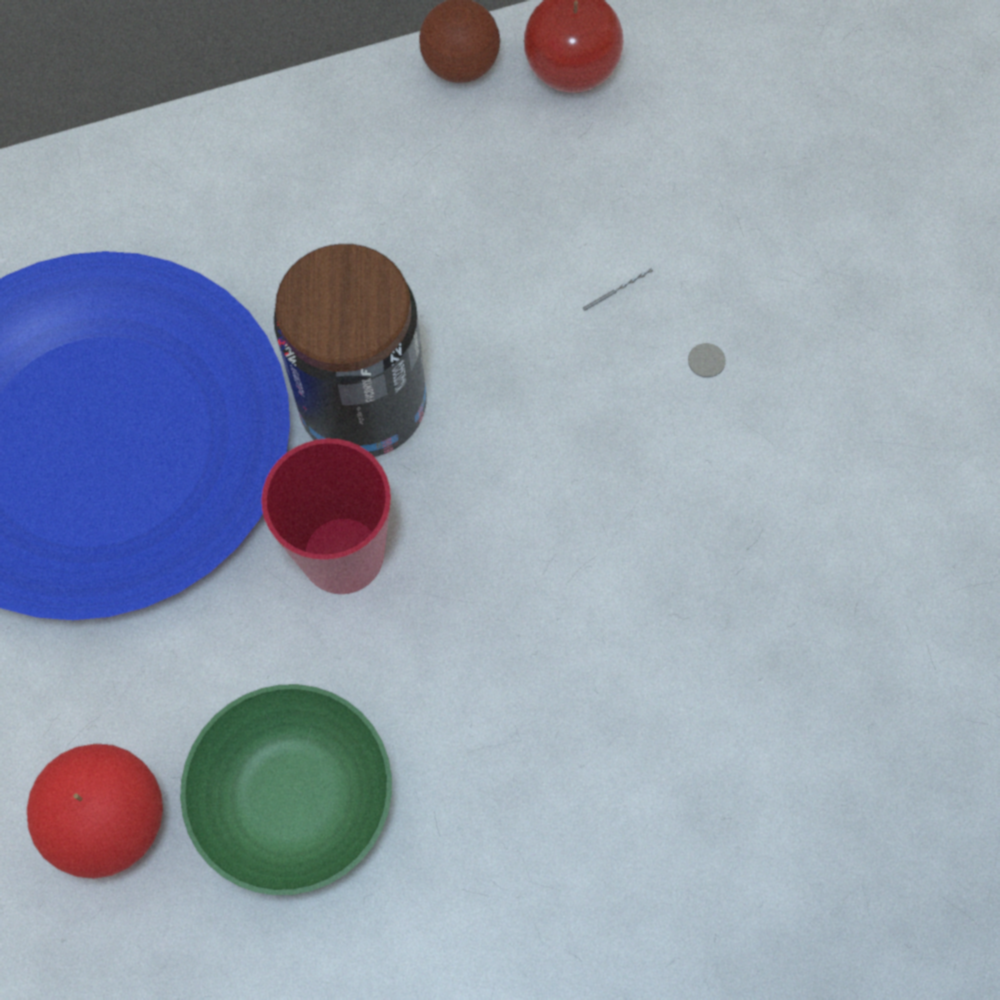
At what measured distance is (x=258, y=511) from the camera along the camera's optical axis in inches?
40.25

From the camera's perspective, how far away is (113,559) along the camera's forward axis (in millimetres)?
1028

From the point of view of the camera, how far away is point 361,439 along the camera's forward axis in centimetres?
102.4

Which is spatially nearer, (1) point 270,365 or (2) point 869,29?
(1) point 270,365

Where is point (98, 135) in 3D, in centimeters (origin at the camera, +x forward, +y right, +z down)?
(114.7, -28.1, -25.5)

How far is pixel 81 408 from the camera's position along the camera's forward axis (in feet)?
3.507

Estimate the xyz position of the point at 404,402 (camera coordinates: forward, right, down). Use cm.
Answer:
(100.6, -5.9, -6.0)

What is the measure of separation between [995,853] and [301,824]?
0.412m

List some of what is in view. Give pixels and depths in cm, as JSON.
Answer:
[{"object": "bowl", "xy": [286, 789], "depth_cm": 98.0}, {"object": "coin", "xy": [706, 360], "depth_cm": 108.1}]

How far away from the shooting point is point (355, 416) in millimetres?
990

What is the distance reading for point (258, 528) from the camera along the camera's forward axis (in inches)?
41.07

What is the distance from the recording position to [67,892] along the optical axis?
96.3 centimetres

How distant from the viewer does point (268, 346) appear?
1.063 m

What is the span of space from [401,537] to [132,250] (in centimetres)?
28.0

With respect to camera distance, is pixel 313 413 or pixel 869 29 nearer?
pixel 313 413

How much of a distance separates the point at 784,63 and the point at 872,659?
17.27 inches

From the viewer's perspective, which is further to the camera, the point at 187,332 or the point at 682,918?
the point at 187,332

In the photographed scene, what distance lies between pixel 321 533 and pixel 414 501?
0.063 m
